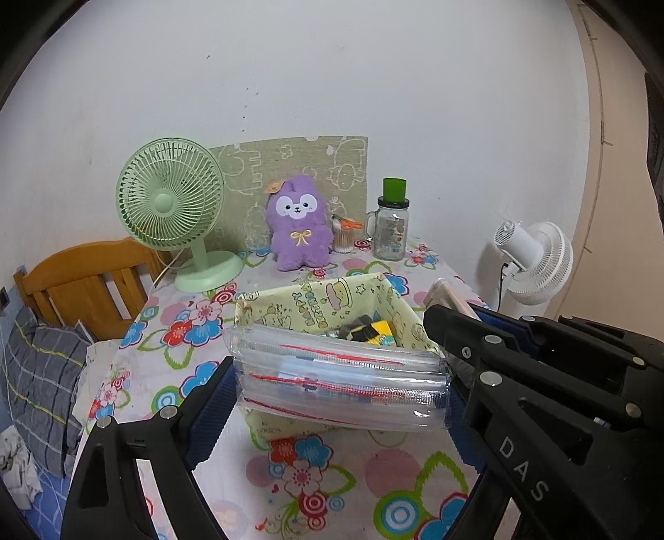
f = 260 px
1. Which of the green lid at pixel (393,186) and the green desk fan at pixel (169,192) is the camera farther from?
the green lid
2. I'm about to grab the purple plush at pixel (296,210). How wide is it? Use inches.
4.9in
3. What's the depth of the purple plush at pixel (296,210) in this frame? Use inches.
21.0in
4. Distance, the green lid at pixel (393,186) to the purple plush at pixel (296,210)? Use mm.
216mm
